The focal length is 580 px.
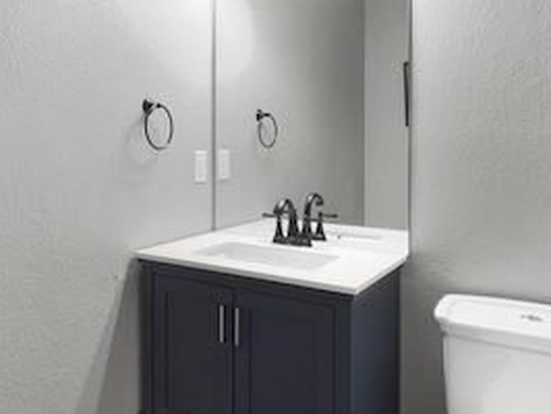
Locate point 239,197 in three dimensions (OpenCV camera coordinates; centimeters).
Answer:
(-16, -5, 239)

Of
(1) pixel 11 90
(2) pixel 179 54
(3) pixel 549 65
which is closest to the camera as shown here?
(1) pixel 11 90

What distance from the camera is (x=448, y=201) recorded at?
1974 millimetres

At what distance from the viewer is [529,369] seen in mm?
1708

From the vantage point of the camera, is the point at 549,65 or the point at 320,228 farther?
the point at 320,228

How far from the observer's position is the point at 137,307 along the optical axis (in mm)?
2043

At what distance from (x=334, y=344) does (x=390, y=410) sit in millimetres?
467

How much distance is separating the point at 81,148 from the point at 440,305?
3.82 feet

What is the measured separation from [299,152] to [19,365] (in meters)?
1.24

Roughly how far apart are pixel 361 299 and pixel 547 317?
0.51 metres

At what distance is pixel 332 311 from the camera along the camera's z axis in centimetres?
169

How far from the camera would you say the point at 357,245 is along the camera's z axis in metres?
2.16

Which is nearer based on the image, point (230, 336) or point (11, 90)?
point (11, 90)

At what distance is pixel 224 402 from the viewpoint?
190cm

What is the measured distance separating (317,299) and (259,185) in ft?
2.53

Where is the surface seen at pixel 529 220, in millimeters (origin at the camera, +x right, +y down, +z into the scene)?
(731, 19, 1866)

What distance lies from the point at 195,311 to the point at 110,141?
0.61m

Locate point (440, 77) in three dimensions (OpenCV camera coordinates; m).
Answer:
(0.52, -0.43, 1.93)

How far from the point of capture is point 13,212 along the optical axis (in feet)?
5.01

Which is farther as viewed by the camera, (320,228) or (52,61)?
(320,228)

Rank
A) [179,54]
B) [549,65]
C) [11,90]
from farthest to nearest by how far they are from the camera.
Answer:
[179,54] → [549,65] → [11,90]

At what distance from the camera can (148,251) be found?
1.99 m

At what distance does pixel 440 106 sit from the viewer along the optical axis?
1946 millimetres
